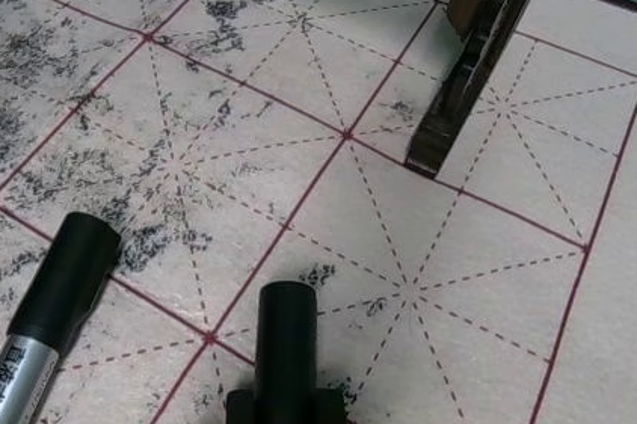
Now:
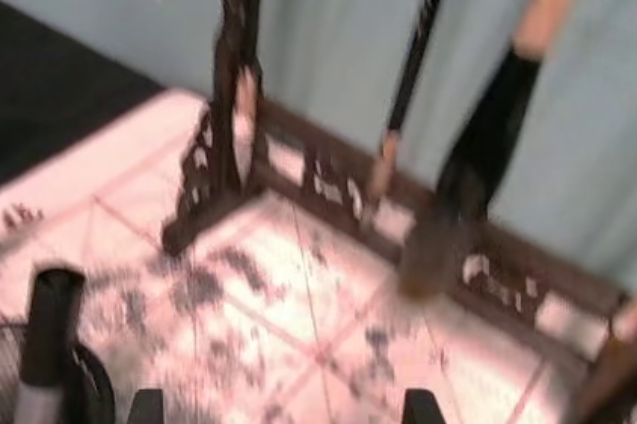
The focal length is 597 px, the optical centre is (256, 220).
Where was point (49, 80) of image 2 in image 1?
out of view
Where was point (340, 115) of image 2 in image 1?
out of view
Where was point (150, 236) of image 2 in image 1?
out of view
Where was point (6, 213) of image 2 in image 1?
out of view
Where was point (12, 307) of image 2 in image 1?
out of view
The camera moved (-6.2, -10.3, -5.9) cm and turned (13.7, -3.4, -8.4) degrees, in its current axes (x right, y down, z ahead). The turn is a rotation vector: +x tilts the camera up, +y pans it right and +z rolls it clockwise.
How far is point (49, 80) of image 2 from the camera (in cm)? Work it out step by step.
Match in image 1: out of view, so can't triangulate
Depth by eye: about 54.4 cm
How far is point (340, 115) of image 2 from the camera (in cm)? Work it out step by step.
Match in image 1: out of view, so can't triangulate
Depth by eye: about 42.8 cm
